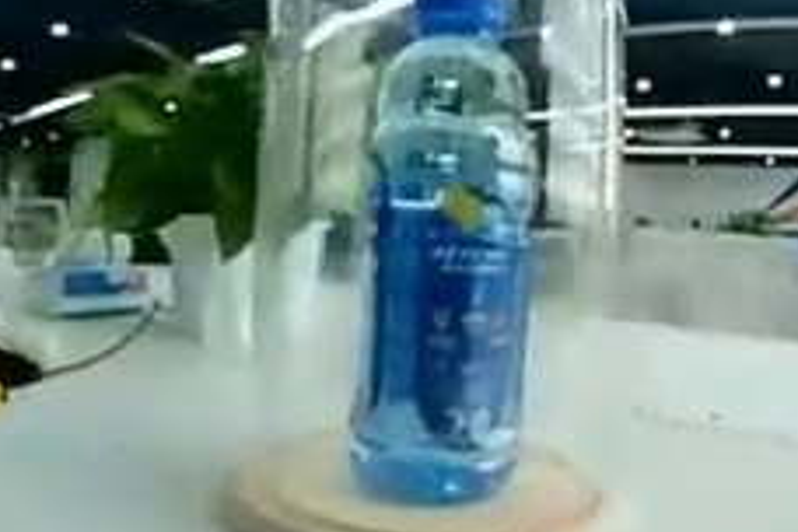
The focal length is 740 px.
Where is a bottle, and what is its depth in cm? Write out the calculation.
Pixel: (449, 152)
Edge pixels: (376, 238), (530, 248)
Size in pixels = sqrt((530 - 376)**2 + (248 - 238)**2) = 154 px
Actual size ~ 5.9 cm
Depth = focal length * actual size / size in pixels = 740 * 5.9 / 154 = 28.4 cm
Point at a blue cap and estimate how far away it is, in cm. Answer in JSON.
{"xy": [449, 5], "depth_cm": 27.8}
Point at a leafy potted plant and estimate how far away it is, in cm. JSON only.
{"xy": [176, 124], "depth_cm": 66.5}
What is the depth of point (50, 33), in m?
4.755
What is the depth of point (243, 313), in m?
0.748
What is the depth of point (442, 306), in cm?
27.1
